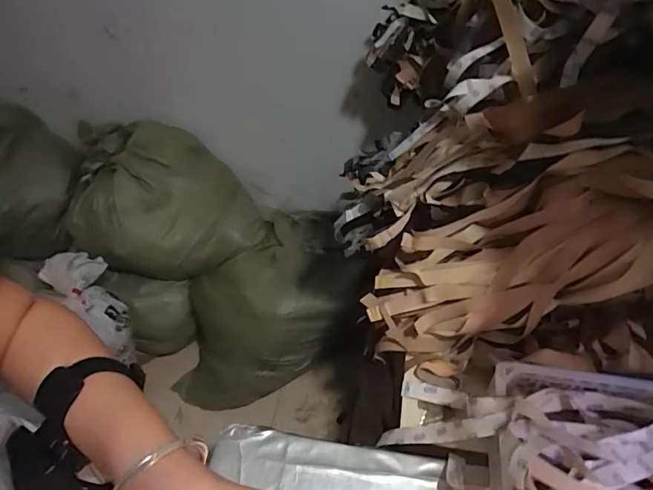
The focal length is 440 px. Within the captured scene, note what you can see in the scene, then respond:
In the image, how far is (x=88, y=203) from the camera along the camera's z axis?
131.8 cm

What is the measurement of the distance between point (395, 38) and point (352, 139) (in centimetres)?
48.7

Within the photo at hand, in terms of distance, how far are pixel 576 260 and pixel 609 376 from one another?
0.156 metres

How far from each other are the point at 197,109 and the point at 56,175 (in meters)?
0.479

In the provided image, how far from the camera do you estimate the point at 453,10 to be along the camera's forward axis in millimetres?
811

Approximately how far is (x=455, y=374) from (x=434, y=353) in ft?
0.156

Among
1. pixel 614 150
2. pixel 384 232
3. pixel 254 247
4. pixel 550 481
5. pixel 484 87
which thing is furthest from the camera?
pixel 254 247

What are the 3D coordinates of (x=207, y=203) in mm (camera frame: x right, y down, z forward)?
(-365, -129, 1355)

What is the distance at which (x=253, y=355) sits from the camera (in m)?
1.304

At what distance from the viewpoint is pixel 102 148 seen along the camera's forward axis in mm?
1302

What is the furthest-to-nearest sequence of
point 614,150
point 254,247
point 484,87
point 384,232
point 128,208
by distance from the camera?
point 254,247
point 128,208
point 384,232
point 484,87
point 614,150

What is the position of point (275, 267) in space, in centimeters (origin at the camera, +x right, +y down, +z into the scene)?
(-14.8, 6.6, 128.9)

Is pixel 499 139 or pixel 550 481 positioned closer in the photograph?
pixel 550 481

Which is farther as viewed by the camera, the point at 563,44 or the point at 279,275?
the point at 279,275

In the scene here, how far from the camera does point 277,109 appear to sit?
4.413ft

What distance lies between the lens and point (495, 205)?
0.648 m

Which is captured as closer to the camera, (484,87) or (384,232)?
(484,87)

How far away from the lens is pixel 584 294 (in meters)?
0.634

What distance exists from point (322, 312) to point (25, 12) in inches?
50.96

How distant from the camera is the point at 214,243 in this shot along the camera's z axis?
4.479 ft

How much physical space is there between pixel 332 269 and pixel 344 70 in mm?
658

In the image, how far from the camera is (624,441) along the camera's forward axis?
1.773 ft

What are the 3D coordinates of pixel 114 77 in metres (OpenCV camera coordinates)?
(-0.691, -0.545, 1.441)
